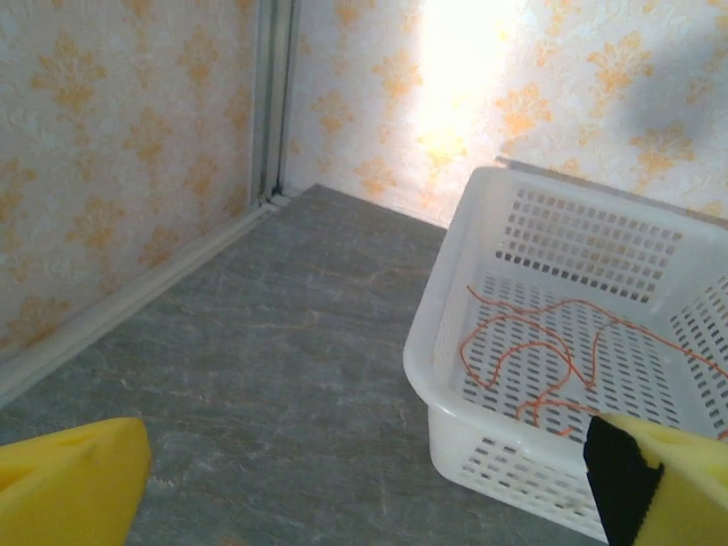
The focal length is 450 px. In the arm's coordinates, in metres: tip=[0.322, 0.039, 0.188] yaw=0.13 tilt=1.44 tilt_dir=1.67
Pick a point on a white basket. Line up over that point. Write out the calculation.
White basket: at (535, 241)
Going straight down, the gripper lands: below the image
Error right in the image: about 0.211 m
Error up in the image: about 0.362 m
Image right, in the arm's axes = (cos(yaw), sin(yaw)) = (cos(0.13), sin(0.13)) = (0.992, 0.130)
Image up, in the arm's axes = (-sin(yaw), cos(yaw)) = (-0.130, 0.992)
Move = error right * image right + error up * image up = 0.211 * (0.992, 0.130) + 0.362 * (-0.130, 0.992) = (0.162, 0.387) m
New position = tip + move = (0.322, 0.039) + (0.162, 0.387) = (0.484, 0.426) m
Distance to move = sqrt(0.162^2 + 0.387^2) = 0.420 m
Lined up to begin with (within 0.02 m)? 0.420 >= 0.02, so no
